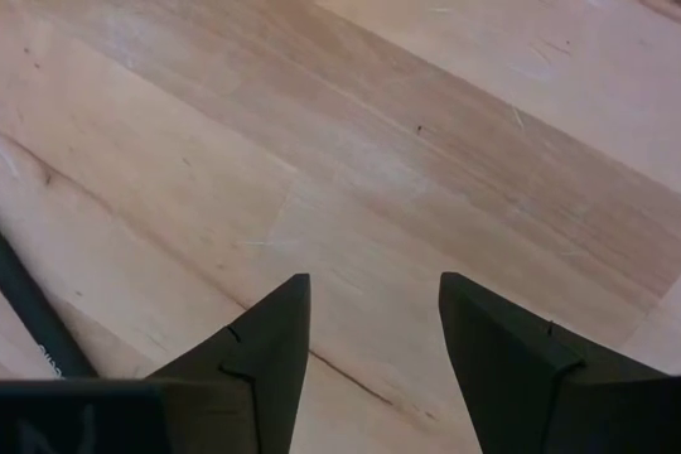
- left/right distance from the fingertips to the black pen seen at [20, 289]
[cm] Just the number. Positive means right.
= -13.1
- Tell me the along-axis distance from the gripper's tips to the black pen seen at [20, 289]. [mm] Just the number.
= 37
